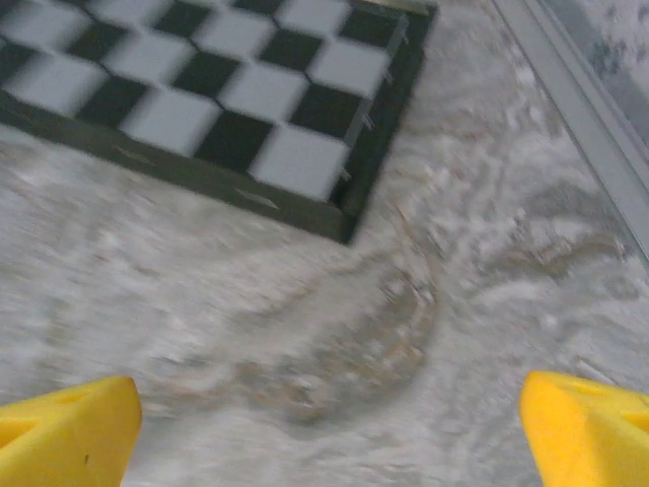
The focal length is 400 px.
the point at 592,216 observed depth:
251 millimetres
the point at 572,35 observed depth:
370 millimetres
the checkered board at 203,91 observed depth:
236 millimetres
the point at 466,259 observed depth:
236 millimetres
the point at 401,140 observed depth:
274 millimetres
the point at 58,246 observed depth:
234 millimetres
